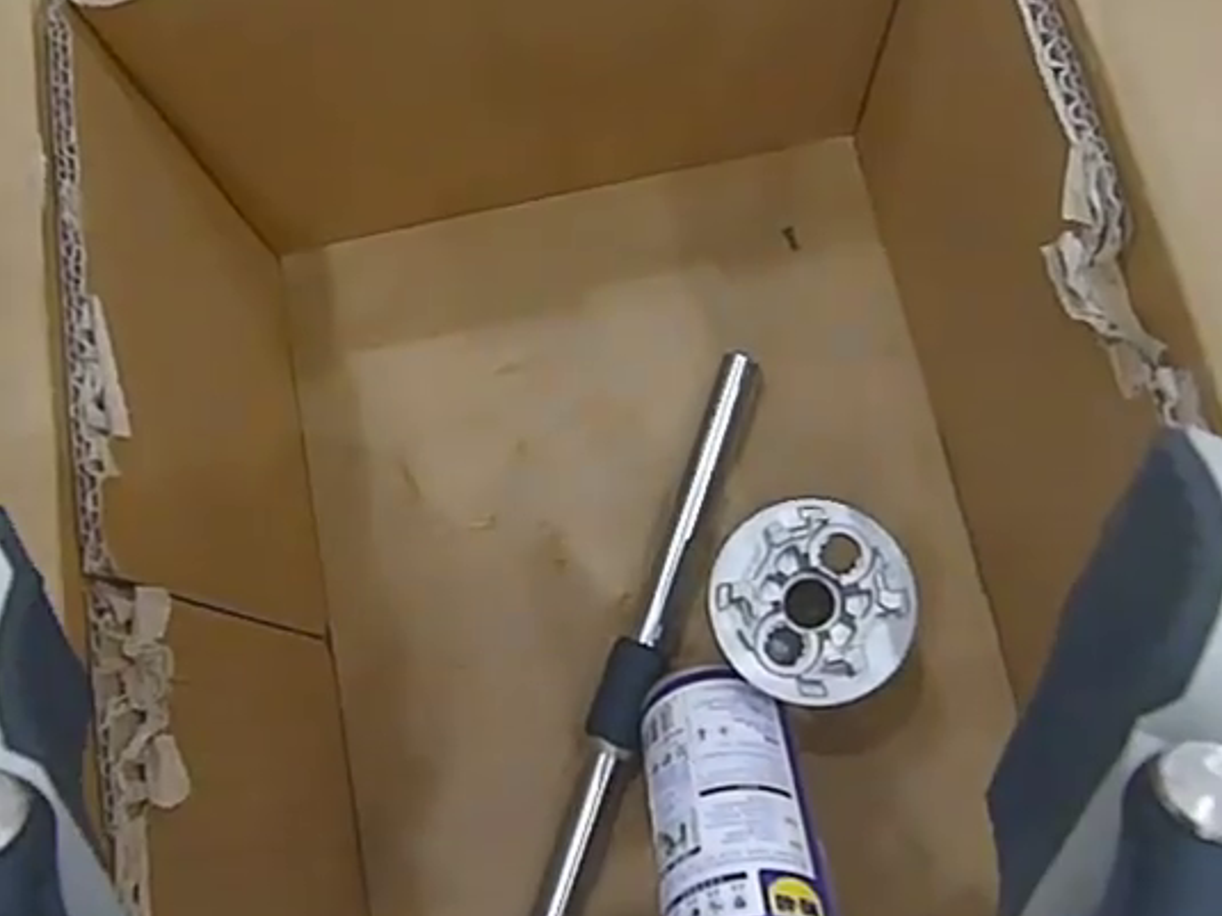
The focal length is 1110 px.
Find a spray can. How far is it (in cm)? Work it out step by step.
Location: (745, 887)
Endpoints: (660, 903), (826, 873)
Size in pixels = sqrt((826 - 660)**2 + (903 - 873)**2) = 169 px
Physical size ~ 4.2 cm
Depth = focal length * physical size / size in pixels = 1110 * 4.2 / 169 = 27.6 cm
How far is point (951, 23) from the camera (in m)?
0.292
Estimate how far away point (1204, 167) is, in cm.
22.6
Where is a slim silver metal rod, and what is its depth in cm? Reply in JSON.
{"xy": [563, 887], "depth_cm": 32.6}
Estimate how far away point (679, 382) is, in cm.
38.2
